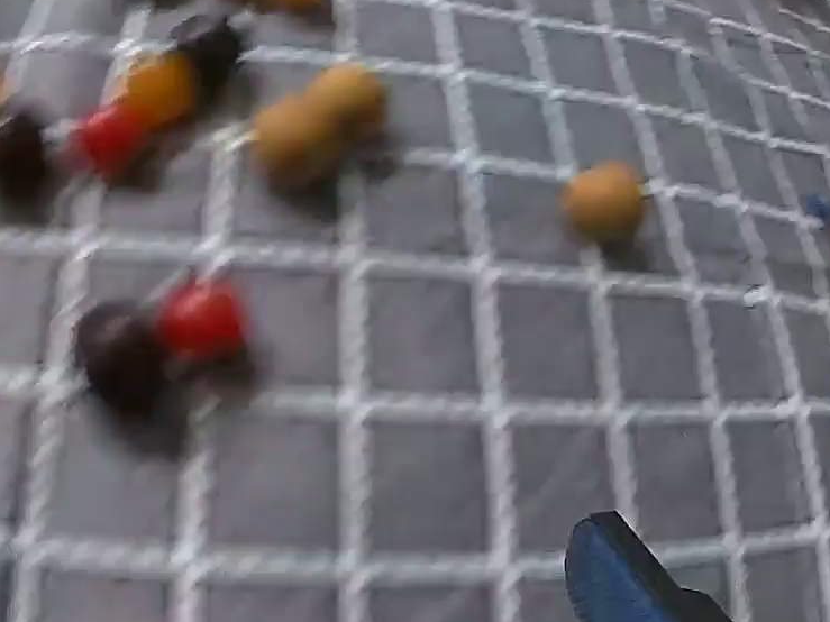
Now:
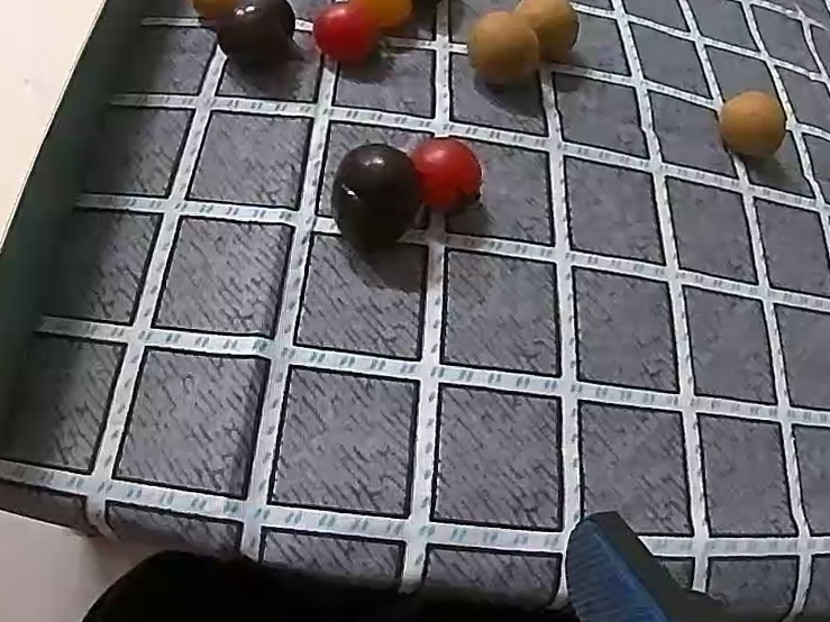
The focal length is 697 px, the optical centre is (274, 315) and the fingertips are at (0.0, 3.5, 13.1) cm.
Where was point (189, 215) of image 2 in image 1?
out of view
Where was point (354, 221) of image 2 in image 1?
[102, 387]
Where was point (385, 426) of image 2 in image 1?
out of view
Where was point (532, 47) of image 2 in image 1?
[327, 138]
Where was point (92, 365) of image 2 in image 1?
out of view
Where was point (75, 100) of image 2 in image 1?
out of view
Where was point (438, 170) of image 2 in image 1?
[191, 324]
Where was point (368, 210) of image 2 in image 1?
[108, 380]
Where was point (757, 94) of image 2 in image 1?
[609, 167]
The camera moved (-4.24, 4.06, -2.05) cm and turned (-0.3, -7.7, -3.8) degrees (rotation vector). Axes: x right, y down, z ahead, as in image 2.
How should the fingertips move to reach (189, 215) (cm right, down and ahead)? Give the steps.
Same point in image 1: out of view, so can't triangulate
Depth ≈ 19.8 cm
Right of the camera = (x - centre x) * depth / focal length = (189 - 274) * 19.8 / 697 = -2.4 cm
Down from the camera = (y - centre y) * depth / focal length = (215 - 315) * 19.8 / 697 = -2.8 cm
Offset = (right, down, depth) - fingertips = (-2.4, -2.8, 19.8) - (0.0, 3.5, 13.1) = (-2.4, -6.3, 6.7) cm
Between the fingers? no
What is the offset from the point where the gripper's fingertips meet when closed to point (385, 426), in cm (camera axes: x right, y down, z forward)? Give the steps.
Same point in image 1: out of view, so can't triangulate
Depth ≈ 16.9 cm
Right of the camera = (x - centre x) * depth / focal length = (385 - 274) * 16.9 / 697 = 2.7 cm
Down from the camera = (y - centre y) * depth / focal length = (426 - 315) * 16.9 / 697 = 2.7 cm
Offset = (right, down, depth) - fingertips = (2.7, 2.7, 16.9) - (0.0, 3.5, 13.1) = (2.7, -0.8, 3.8) cm
Between the fingers? no
